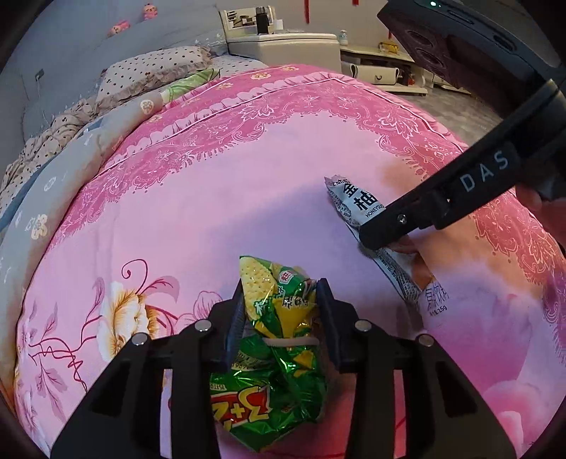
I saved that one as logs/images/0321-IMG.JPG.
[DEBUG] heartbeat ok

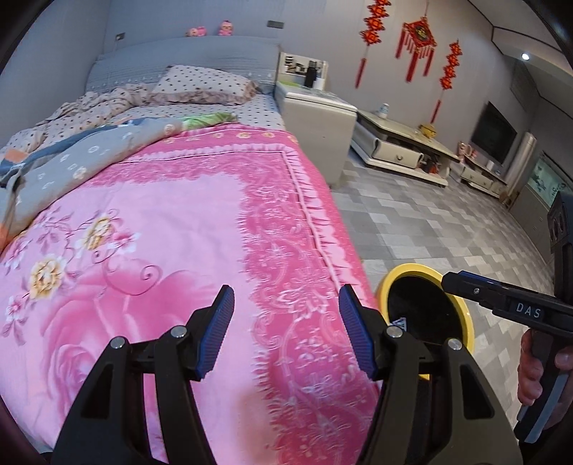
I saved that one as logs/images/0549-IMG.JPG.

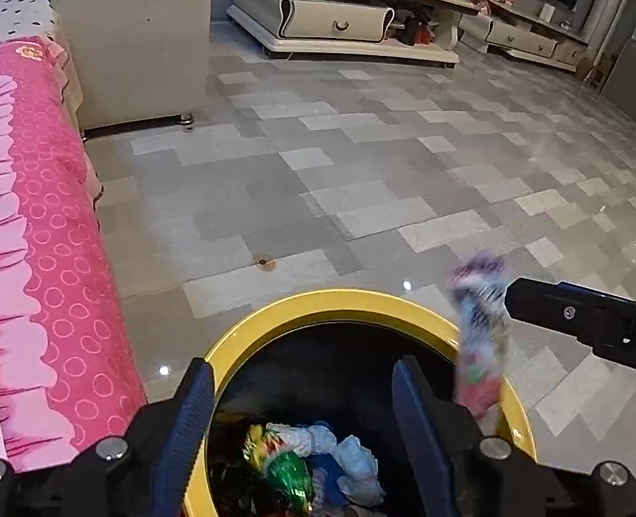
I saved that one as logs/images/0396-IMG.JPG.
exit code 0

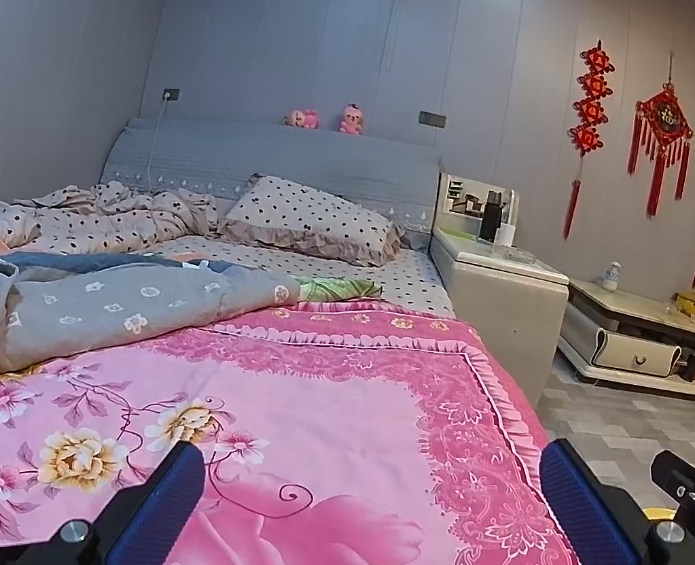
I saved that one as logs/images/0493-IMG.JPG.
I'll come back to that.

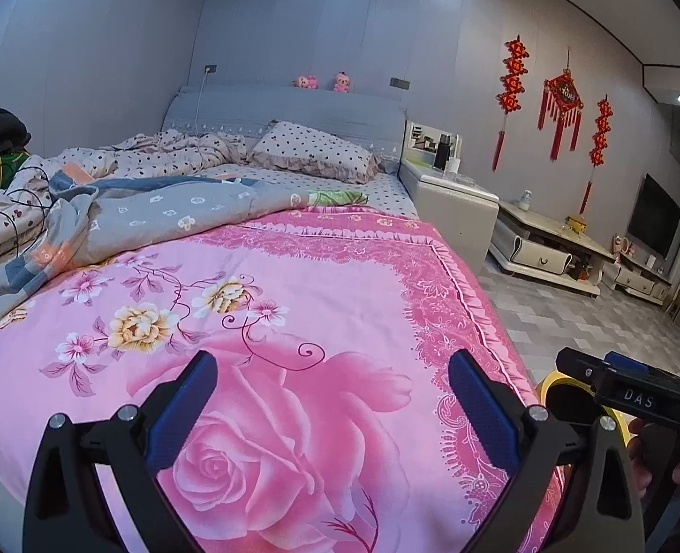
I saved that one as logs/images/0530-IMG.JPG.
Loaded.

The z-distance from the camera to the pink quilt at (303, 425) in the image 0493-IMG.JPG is 51 centimetres.
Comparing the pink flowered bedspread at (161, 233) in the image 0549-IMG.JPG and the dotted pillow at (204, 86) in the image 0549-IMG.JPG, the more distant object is the dotted pillow.
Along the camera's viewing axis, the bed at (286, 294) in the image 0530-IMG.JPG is 47 centimetres out.
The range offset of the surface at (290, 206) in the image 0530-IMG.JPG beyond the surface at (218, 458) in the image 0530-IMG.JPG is 65 centimetres.
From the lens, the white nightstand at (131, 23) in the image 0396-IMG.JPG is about 94 centimetres away.
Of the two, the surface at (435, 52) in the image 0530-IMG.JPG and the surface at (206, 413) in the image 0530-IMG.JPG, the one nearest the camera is the surface at (206, 413) in the image 0530-IMG.JPG.
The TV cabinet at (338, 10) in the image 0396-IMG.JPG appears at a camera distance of 175 centimetres.
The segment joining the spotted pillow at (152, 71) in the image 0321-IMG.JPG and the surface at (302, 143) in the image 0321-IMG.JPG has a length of 130 centimetres.
